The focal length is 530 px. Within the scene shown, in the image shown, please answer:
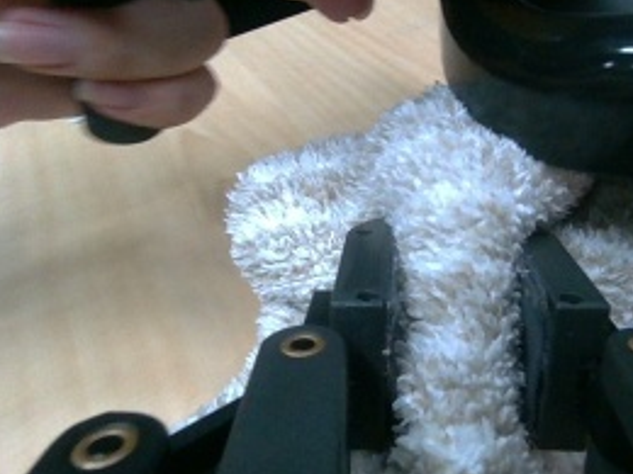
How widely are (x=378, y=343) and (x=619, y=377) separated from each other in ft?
0.108

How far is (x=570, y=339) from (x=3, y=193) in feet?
0.945

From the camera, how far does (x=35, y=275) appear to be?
235mm

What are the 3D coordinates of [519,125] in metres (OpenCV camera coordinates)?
(0.036, -0.020, 0.090)

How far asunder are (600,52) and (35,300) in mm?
218

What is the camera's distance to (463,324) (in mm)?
85

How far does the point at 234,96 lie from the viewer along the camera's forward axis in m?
0.314

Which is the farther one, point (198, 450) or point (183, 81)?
point (183, 81)

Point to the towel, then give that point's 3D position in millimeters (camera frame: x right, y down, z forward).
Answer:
(451, 351), at (22, 18, 83)

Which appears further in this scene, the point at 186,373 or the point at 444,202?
the point at 186,373

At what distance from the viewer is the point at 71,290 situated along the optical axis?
0.224m

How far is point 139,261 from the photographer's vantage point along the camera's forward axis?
0.228 m

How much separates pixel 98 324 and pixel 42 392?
29 millimetres

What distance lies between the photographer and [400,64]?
305 mm

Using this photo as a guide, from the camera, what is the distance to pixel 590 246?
0.102 metres

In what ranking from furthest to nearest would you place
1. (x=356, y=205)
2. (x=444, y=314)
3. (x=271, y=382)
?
1. (x=356, y=205)
2. (x=444, y=314)
3. (x=271, y=382)

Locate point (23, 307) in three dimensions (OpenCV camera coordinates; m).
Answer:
(-0.113, 0.028, 0.223)

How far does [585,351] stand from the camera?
0.072 m
